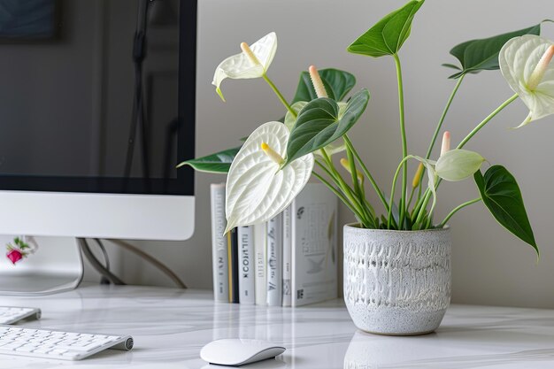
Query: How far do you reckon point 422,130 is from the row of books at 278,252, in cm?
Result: 32.3 cm
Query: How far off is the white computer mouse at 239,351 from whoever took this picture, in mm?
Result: 1510 mm
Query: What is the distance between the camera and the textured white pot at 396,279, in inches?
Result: 64.0 in
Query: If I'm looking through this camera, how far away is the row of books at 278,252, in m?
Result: 1.853 m
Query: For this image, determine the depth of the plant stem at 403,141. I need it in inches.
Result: 64.9 in
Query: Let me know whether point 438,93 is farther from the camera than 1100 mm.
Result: yep
